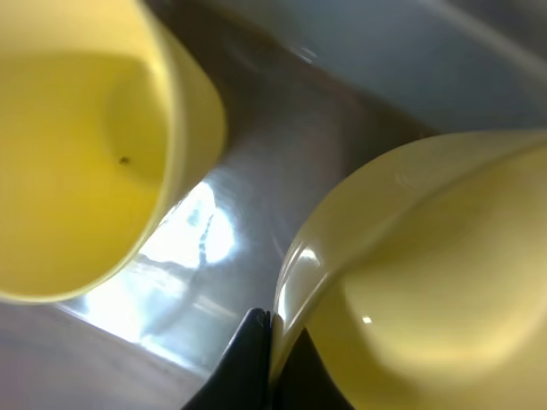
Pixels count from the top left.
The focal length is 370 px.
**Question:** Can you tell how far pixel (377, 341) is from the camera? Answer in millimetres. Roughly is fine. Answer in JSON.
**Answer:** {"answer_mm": 147}

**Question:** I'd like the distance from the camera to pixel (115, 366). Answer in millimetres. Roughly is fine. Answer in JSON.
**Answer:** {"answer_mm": 191}

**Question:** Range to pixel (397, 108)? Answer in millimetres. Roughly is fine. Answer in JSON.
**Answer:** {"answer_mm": 155}

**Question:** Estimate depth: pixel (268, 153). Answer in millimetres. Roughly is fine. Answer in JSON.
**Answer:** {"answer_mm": 162}

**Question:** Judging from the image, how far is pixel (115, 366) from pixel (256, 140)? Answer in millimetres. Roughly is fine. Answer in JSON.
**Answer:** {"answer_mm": 138}

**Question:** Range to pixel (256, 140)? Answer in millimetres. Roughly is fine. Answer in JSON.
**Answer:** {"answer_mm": 161}

